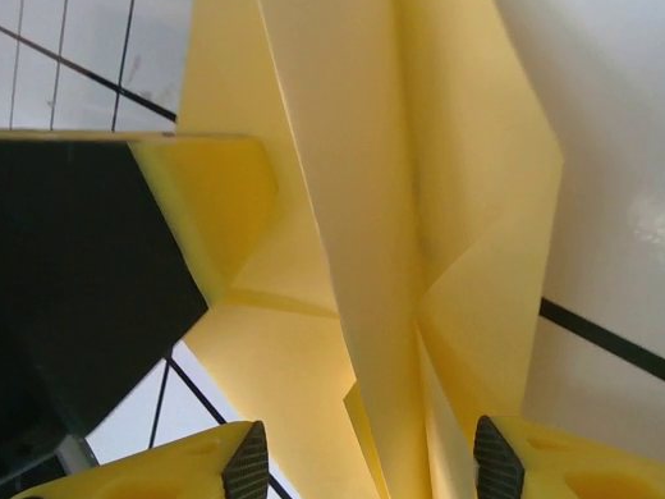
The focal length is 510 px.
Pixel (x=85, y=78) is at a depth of thirty centimetres.
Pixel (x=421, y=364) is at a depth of twelve centimetres.
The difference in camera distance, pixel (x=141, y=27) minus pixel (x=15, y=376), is fifteen centimetres.
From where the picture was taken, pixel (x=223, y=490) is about seven centimetres away.
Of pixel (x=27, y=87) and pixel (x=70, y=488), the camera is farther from pixel (x=27, y=87).
